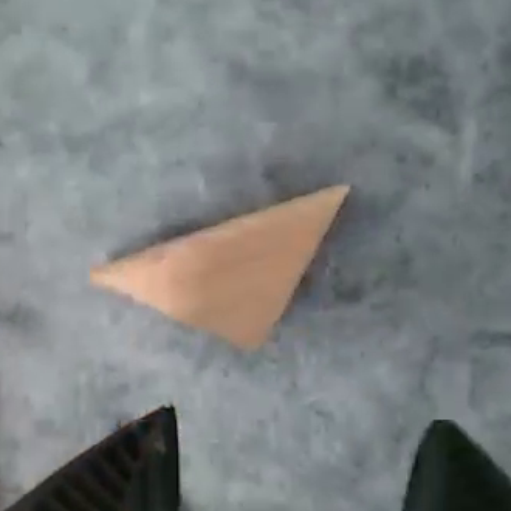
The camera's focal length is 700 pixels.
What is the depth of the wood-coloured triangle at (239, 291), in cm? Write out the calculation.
Actual size: about 2.3 cm
Edge pixels: (217, 224), (257, 345)
Size in pixels = sqrt((257 - 217)^2 + (345 - 224)^2) = 127 px
Depth = focal length * actual size / size in pixels = 700 * 2.3 / 127 = 12.7 cm
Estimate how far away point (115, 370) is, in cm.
14.0
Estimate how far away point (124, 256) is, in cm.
13.2
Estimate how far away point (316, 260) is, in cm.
13.0
